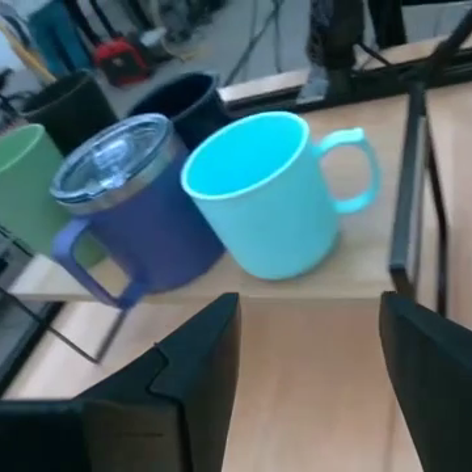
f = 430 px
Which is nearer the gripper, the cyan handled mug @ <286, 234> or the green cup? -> The answer is the cyan handled mug.
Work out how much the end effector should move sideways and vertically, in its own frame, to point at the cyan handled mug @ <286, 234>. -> You'd move 0.003 m to the left and 0.030 m down.
